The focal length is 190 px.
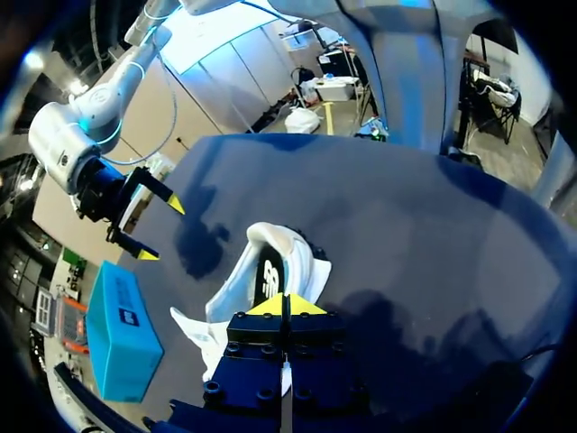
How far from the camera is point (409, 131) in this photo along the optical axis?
0.509 m

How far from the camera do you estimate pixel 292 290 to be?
18.1cm

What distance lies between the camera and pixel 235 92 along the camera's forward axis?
1.815 metres

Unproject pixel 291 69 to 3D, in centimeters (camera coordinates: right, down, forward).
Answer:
(6.4, -219.0, 211.1)

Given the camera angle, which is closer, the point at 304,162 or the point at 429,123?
the point at 304,162

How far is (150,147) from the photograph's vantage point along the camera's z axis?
1.456 metres

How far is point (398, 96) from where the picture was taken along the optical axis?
0.432 meters

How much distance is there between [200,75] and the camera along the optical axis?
1406 mm

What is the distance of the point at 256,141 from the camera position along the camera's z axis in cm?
53.9

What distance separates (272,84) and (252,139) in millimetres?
2222

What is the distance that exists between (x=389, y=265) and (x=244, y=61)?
8.239 ft

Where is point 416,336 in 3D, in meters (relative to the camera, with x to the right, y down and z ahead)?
(0.159, 0.142, 0.163)

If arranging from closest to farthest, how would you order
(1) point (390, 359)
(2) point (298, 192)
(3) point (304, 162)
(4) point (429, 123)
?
(1) point (390, 359), (2) point (298, 192), (3) point (304, 162), (4) point (429, 123)

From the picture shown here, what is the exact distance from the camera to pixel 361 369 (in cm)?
17.1

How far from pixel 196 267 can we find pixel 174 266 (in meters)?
0.099

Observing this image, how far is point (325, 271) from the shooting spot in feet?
0.815

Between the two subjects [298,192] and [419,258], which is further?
[298,192]

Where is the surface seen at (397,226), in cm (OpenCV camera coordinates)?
(16.1, 0.9, 24.6)

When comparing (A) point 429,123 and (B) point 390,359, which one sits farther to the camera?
(A) point 429,123

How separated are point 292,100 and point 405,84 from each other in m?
2.277

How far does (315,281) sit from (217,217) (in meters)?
0.293

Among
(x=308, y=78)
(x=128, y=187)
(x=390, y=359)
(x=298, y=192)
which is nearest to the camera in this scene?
(x=390, y=359)

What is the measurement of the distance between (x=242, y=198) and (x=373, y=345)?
384 millimetres
